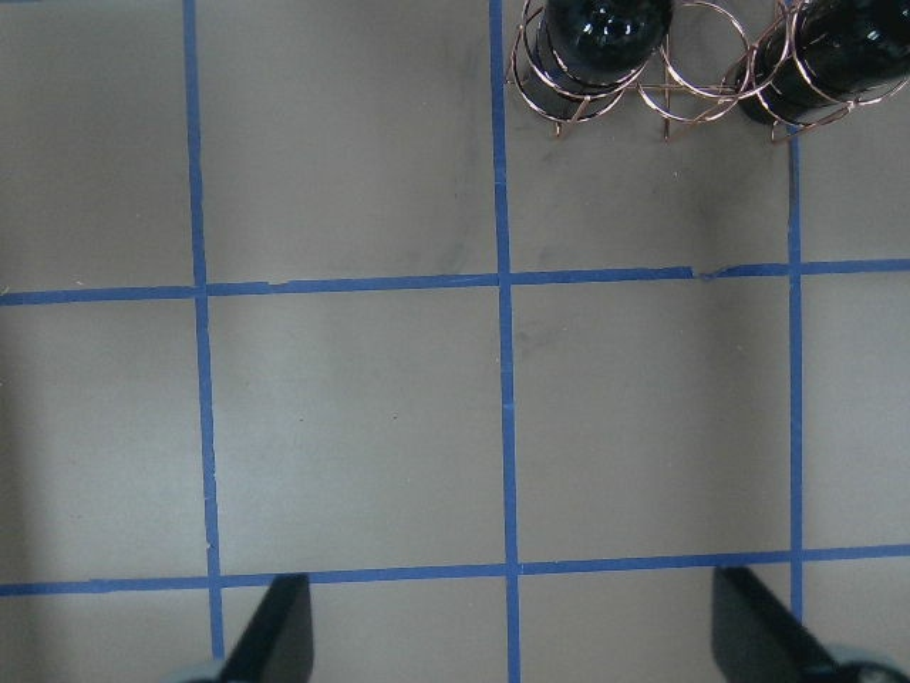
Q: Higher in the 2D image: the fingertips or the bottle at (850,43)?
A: the bottle at (850,43)
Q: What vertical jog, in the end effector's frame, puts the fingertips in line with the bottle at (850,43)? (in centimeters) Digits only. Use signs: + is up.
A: 20.9
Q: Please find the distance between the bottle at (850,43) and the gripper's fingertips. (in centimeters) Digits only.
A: 38.1
